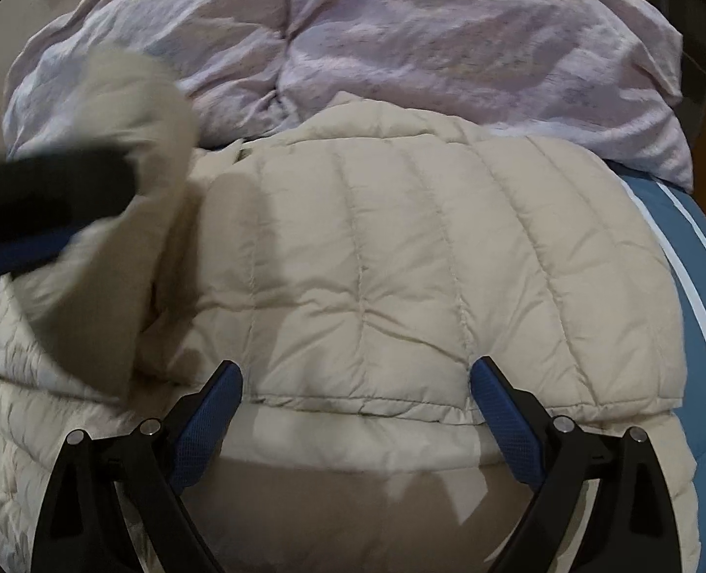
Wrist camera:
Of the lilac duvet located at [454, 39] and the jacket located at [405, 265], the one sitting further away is the lilac duvet.
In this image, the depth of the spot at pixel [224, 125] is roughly twenty-seven centimetres.
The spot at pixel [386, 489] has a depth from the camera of eight centimetres.
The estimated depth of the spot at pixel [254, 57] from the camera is twenty-four centimetres.
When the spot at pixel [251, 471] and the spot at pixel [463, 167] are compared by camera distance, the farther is the spot at pixel [463, 167].
